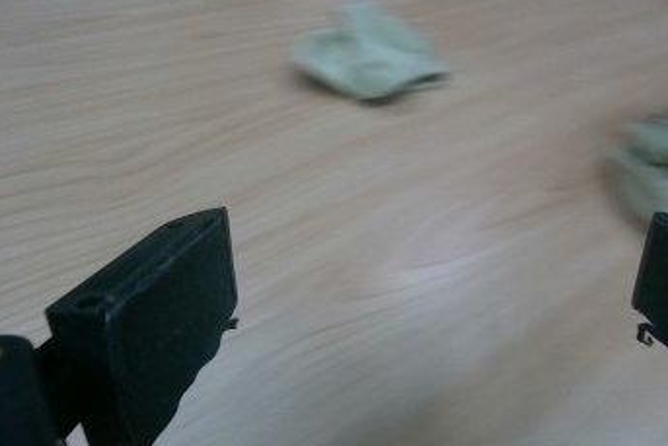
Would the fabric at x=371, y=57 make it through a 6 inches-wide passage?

yes

